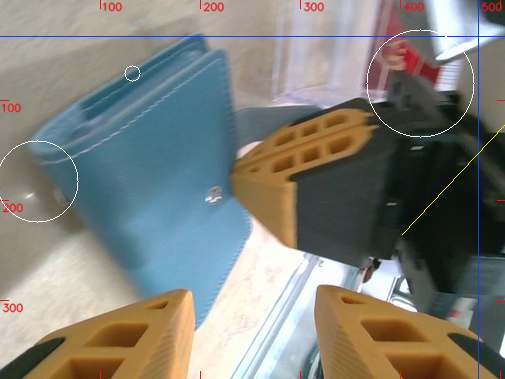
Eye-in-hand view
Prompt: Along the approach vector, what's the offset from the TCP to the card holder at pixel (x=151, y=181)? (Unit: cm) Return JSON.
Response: {"answer_cm": 2.0}

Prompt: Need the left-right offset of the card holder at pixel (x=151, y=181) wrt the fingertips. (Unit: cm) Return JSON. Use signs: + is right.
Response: {"right_cm": -3.3}

